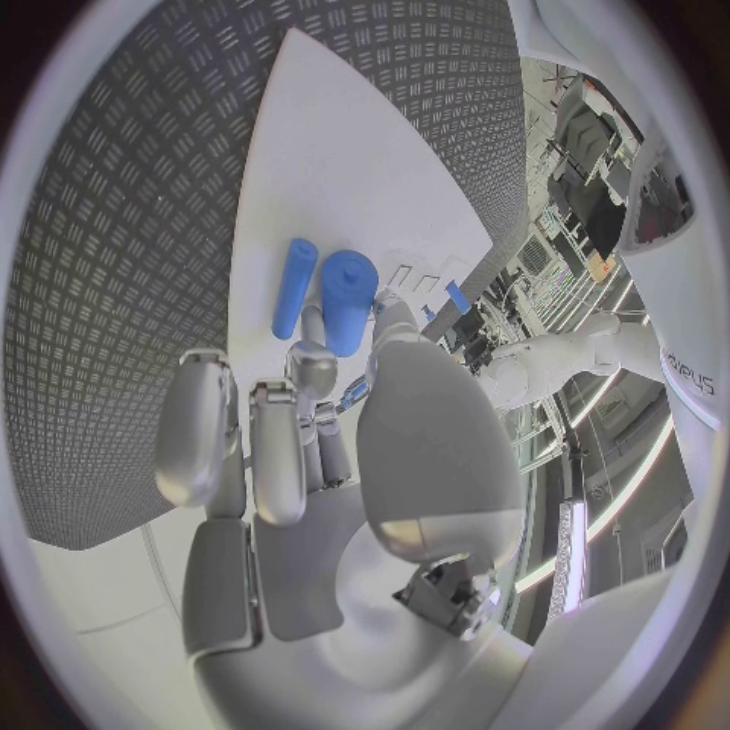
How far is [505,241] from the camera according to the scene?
12.54 inches

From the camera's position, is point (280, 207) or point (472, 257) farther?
point (472, 257)

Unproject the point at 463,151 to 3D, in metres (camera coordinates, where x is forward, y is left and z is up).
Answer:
(0.103, -0.074, 0.120)

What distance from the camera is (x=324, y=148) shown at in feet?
0.219

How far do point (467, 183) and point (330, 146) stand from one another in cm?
13.2

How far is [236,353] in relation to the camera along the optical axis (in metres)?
0.124

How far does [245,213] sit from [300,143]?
32 mm

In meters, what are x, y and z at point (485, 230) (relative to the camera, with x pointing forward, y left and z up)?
(0.224, -0.173, 0.145)

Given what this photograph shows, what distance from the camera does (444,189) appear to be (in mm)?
124

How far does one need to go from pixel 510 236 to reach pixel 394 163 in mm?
388

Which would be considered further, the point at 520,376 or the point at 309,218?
the point at 520,376

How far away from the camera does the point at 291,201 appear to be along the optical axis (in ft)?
0.252

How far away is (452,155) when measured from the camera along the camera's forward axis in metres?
0.103

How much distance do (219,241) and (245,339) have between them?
59mm

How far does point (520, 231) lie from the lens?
1.136 ft

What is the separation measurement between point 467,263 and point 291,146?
29.0 centimetres

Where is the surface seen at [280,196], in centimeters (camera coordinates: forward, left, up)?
(7.3, 3.3, 5.7)

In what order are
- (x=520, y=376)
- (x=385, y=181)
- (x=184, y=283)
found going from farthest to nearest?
(x=520, y=376)
(x=385, y=181)
(x=184, y=283)

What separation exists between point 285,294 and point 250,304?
0.024m

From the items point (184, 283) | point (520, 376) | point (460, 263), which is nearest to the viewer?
point (184, 283)

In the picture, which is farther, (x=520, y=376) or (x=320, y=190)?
(x=520, y=376)

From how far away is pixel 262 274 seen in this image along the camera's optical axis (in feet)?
0.312

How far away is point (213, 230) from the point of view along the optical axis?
0.216ft
